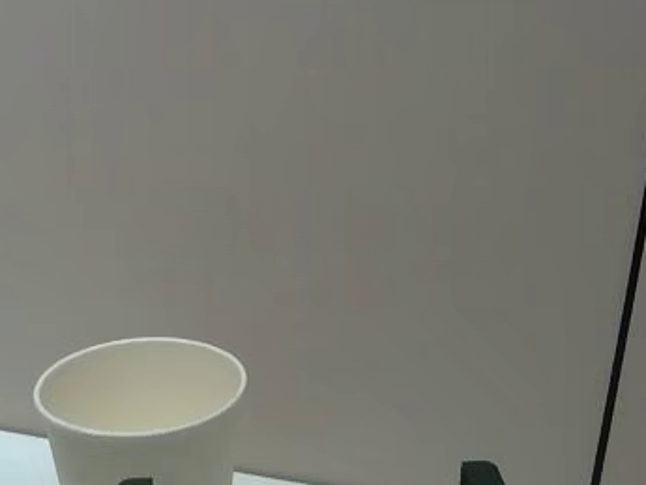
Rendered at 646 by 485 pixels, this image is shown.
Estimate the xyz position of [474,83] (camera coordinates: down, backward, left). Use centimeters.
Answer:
(-7.2, -34.2, -6.9)

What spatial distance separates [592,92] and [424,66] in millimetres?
75

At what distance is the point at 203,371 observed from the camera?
0.349 metres

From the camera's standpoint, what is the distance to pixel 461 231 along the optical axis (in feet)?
1.198

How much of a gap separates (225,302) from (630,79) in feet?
0.752

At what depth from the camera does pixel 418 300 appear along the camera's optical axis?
382mm

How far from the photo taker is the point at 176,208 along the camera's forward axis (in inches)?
15.65

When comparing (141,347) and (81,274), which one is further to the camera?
(81,274)

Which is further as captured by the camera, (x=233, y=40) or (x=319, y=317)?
(x=319, y=317)

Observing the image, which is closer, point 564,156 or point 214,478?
point 214,478

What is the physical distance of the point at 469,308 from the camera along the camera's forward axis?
1.237ft

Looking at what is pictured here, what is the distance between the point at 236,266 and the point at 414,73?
0.453 feet

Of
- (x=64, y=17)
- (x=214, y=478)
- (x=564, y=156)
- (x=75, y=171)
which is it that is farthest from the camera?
(x=75, y=171)

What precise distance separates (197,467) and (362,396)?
137mm

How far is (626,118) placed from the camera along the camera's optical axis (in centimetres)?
33.2

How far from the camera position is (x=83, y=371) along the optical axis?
1.102 feet

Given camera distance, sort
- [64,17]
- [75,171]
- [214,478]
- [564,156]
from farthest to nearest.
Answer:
[75,171] → [64,17] → [564,156] → [214,478]

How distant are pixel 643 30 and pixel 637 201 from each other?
0.244 ft

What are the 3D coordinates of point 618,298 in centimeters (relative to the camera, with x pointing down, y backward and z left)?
(2.7, -35.8, -14.2)

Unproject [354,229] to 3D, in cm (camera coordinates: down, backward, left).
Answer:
(-0.6, -37.8, -1.6)

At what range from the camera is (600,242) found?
0.351 meters

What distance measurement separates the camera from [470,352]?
0.385 meters

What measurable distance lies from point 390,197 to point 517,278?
74mm
